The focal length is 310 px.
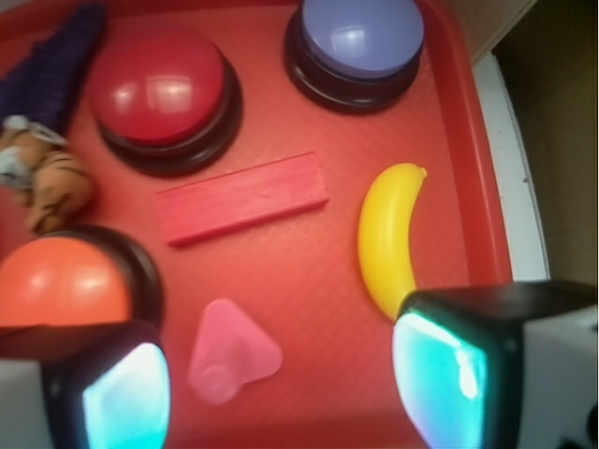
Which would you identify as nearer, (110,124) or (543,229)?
(110,124)

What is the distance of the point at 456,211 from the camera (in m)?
0.19

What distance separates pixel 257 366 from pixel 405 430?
0.308ft

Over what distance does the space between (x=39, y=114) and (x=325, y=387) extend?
0.23 meters

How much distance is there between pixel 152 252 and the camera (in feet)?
0.57

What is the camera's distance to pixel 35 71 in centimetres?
17.1

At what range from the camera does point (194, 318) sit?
0.17 m

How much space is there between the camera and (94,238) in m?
0.15

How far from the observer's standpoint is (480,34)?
0.17 meters

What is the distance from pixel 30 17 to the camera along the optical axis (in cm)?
18.1

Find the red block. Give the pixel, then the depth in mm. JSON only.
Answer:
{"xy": [242, 198], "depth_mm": 167}

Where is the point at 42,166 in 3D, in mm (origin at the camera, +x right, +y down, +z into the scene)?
(-120, -31, 144)

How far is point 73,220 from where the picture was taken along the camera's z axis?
172mm

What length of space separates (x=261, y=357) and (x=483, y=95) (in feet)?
0.74

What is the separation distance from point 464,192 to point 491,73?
10.0 cm

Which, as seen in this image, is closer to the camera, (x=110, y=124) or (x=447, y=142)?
(x=110, y=124)

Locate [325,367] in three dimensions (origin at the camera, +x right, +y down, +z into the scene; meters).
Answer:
(0.023, 0.077, 0.171)
